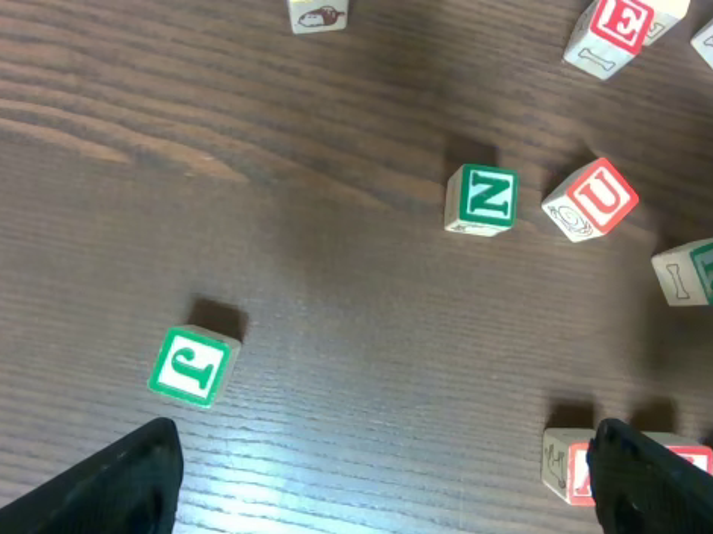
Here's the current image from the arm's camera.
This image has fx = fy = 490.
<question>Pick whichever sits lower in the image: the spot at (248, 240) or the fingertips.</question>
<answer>the fingertips</answer>
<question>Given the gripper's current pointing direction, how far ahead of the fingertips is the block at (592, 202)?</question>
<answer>17.0 centimeters</answer>
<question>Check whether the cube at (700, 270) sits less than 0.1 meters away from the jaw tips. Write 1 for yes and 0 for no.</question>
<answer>0</answer>
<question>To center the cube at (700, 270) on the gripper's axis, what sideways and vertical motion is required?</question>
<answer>right 16.6 centimeters, then down 3.8 centimeters</answer>
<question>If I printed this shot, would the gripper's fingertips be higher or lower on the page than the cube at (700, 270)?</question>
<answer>lower</answer>
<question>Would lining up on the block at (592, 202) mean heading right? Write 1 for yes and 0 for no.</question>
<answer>1</answer>
